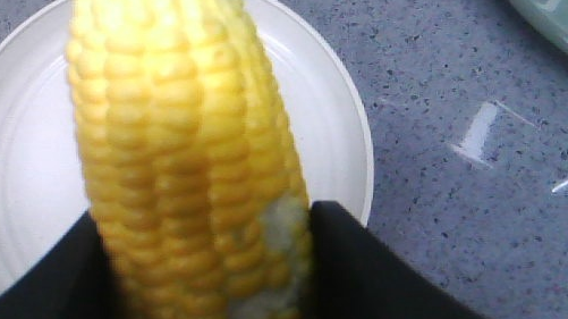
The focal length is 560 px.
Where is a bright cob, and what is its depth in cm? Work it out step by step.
Position in the image: (196, 193)
Endpoints: (79, 146), (282, 108)
Size in pixels = √((282 − 79)² + (146 − 108)²) = 207 px
Real size ≈ 3.7 cm
Depth = focal length × real size ÷ size in pixels = 560 × 3.7 ÷ 207 = 10.0 cm
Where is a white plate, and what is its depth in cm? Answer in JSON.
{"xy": [13, 192], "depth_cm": 26.1}
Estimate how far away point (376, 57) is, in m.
0.292
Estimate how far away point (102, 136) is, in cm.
9.4
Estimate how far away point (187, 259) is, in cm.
9.5
